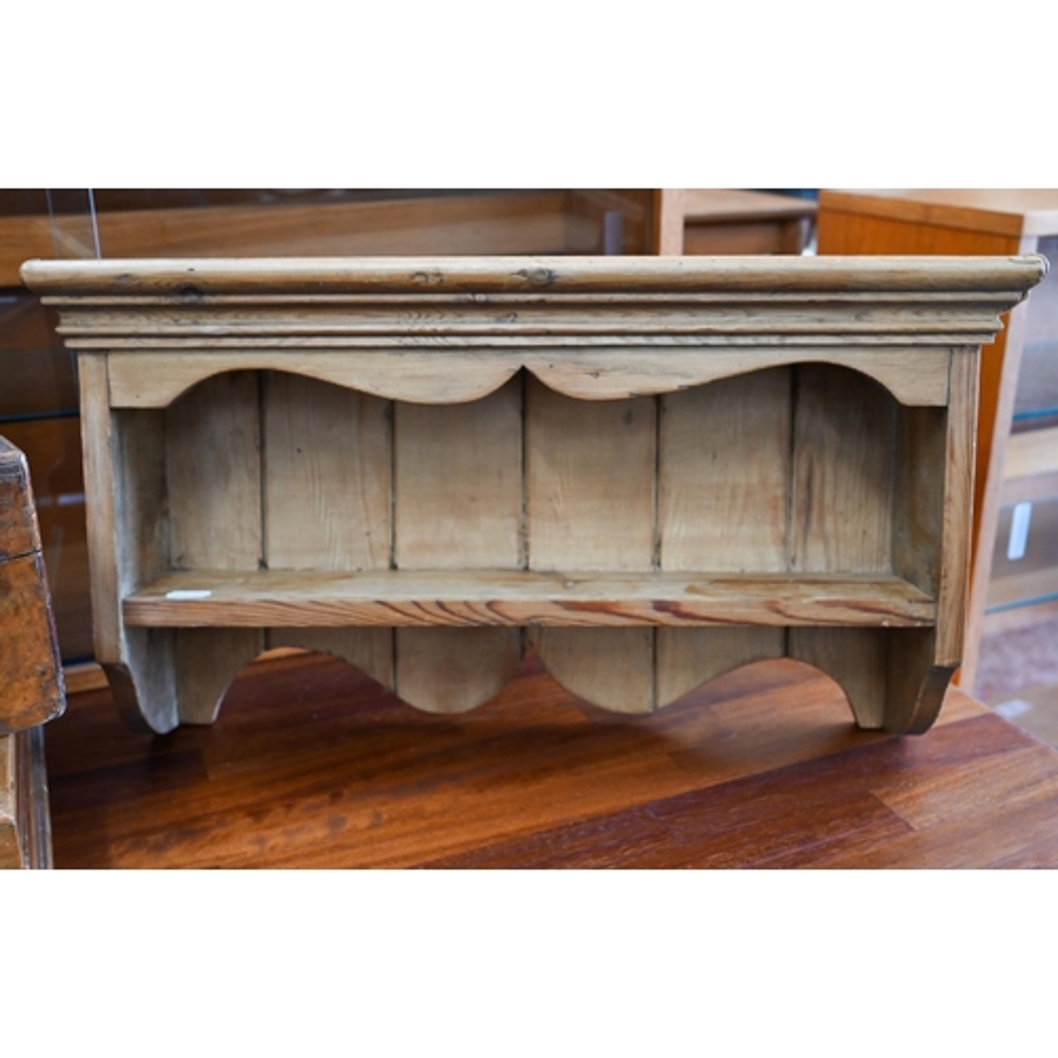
Which is largest, the shelf top molding or the lower shelf board at [523, 602]? Tell me briefly. -> Larger one: the shelf top molding.
What depth does the camera see the shelf top molding at (feet)? Answer in a sentence. -> The depth is 5.1 ft.
How far back from the lens is the lower shelf board at [523, 602] (feet)? Tell me briefly. -> Looks like 5.4 ft.
Distance from the shelf top molding at [521, 305] to the carved scalloped trim at [504, 367] (feet)? Tell me briefly. -> About 0.2 ft, straight-line.
What's the distance to the carved wooden object at [532, 468] from the camera position (feet)? Tell me briefly. -> Estimated at 5.7 ft.
What's the biggest dimension of the carved scalloped trim at [504, 367] (feet)? Tell me briefly. -> 2.4 ft end to end.
